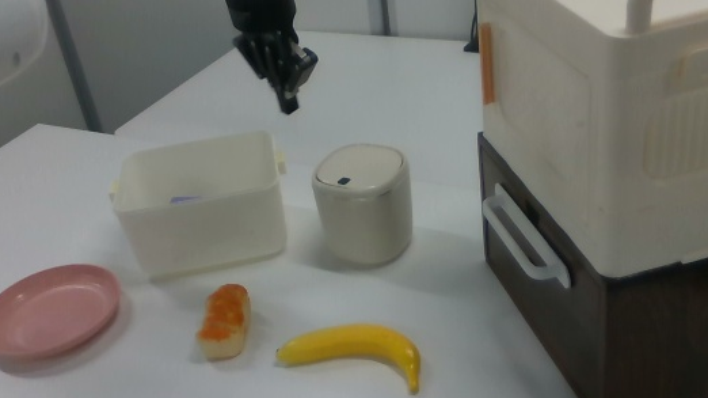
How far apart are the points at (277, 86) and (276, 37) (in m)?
0.075
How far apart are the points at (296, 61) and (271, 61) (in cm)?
3.2
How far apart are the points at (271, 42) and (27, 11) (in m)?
0.357
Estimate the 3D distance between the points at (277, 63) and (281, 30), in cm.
4.9
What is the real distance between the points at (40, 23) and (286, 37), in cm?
33.9
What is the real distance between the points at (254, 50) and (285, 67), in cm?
4.0
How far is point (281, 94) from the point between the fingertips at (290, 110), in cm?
3.5
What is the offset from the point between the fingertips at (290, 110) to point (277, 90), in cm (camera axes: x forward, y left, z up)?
-2.7, 1.4, 2.1
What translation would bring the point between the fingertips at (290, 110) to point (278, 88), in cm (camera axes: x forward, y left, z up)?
-3.6, 1.2, 2.1
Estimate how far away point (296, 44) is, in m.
0.930
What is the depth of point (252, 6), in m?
0.887
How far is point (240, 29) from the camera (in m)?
0.914
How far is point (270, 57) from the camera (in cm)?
94.2
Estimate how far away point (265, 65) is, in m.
0.969
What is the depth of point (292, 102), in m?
0.998
